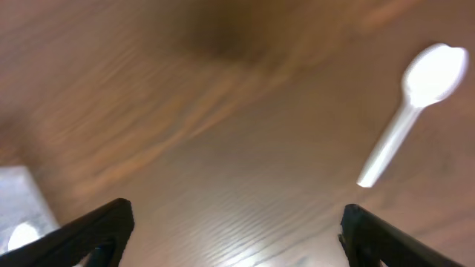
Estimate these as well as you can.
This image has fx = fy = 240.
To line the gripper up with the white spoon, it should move 0.217 metres to the right and 0.025 metres up.
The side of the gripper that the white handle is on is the right.
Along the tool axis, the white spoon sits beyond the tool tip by 0.193 metres.
